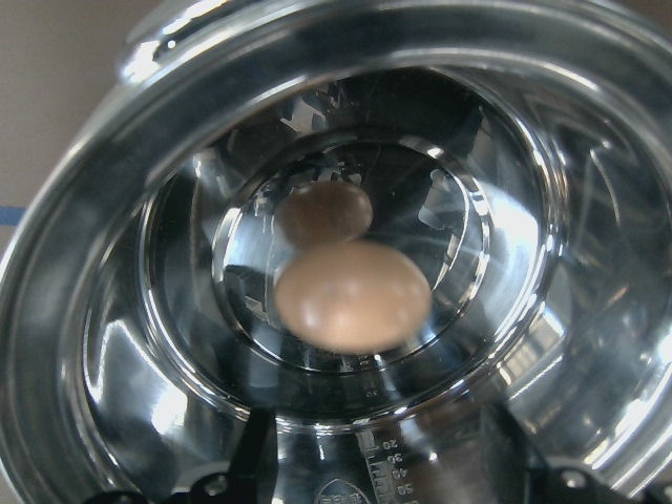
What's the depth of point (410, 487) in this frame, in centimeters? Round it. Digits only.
24

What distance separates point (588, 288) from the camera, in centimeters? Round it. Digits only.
22

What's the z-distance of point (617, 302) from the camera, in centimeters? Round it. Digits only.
21

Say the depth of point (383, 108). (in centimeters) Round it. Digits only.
20

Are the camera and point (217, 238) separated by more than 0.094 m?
yes

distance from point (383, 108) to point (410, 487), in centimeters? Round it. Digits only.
18

